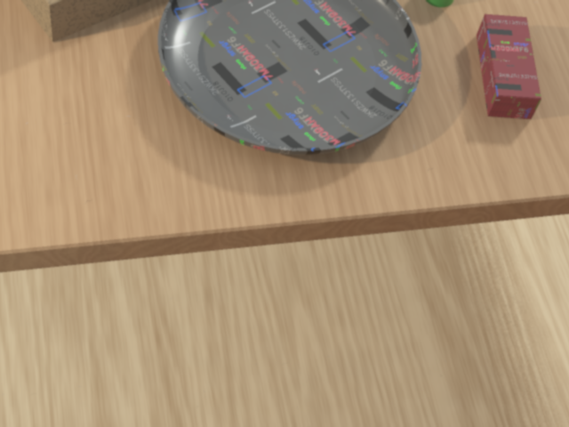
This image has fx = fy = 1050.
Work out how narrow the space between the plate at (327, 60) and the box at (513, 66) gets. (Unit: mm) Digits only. 58
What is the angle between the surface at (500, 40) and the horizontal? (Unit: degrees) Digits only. 0
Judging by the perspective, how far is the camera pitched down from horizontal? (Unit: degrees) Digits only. 56
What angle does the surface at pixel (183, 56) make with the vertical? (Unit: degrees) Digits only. 72
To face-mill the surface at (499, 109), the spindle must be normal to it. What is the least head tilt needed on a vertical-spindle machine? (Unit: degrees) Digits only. 90
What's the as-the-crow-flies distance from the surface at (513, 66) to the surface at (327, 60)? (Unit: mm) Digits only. 154
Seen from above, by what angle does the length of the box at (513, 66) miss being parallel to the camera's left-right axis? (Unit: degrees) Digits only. 90
